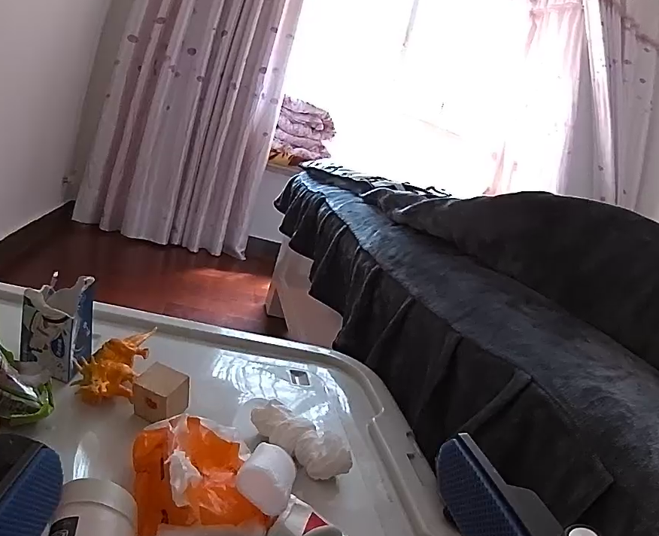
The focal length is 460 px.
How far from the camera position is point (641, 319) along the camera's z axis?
436 mm

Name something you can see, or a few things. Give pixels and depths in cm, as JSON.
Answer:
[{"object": "torn orange tissue pack", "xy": [196, 484], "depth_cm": 23.0}, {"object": "dark blanket", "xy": [584, 307], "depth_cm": 48.3}]

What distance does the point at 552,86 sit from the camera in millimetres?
2556

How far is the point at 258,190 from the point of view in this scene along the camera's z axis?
2053 mm

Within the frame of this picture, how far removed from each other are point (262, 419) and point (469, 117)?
2.69 metres

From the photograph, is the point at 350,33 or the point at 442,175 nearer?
the point at 350,33

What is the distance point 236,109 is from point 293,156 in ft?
1.21

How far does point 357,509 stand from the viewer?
318mm

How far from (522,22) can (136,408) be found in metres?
3.33

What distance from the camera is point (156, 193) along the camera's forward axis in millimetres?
1887

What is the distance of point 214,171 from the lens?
1.91 m

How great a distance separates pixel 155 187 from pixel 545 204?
1.71 metres

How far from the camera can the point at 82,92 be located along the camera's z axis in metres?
1.69

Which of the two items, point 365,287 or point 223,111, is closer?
point 365,287

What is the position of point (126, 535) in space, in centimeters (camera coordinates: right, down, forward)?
(-9.6, 13.1, 18.4)

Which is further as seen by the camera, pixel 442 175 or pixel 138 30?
pixel 442 175

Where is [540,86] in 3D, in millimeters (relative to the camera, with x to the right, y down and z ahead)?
(1411, -1191, 2651)

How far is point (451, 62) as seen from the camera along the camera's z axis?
2.53m
